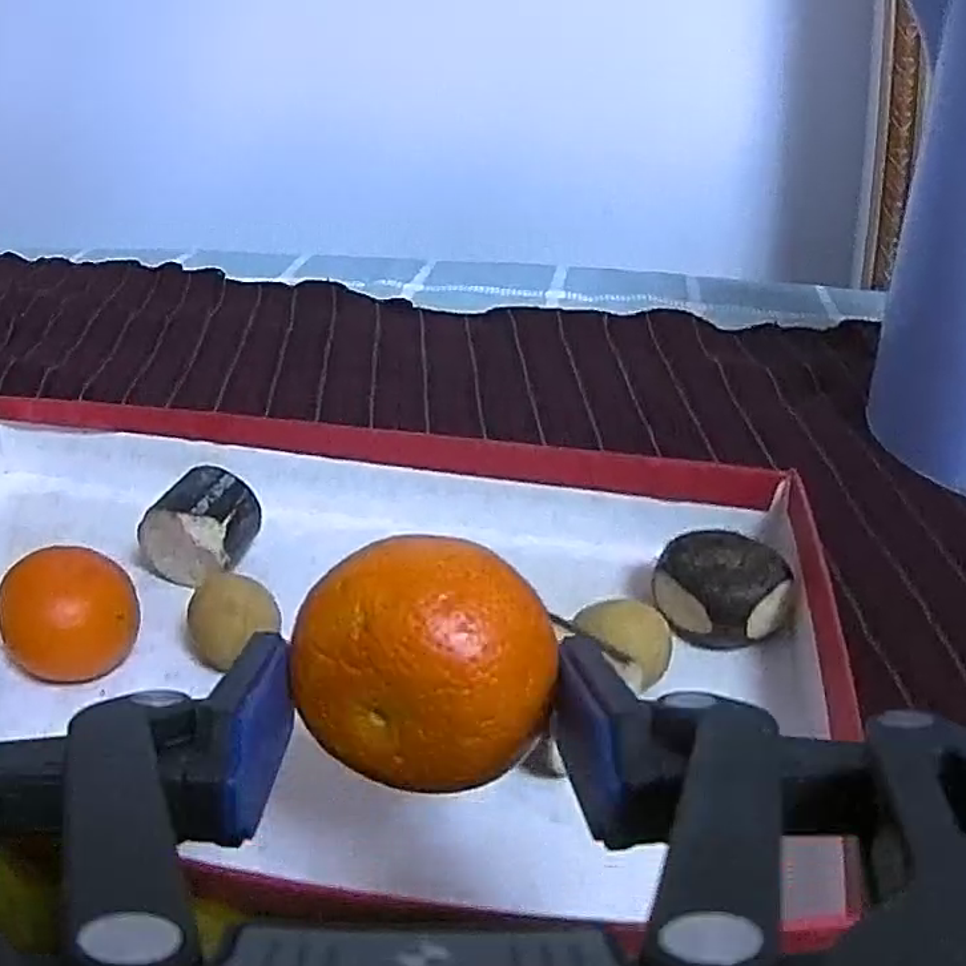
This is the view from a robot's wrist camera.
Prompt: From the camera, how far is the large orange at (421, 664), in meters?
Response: 0.126 meters

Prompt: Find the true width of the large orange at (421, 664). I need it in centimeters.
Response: 3.7 centimeters

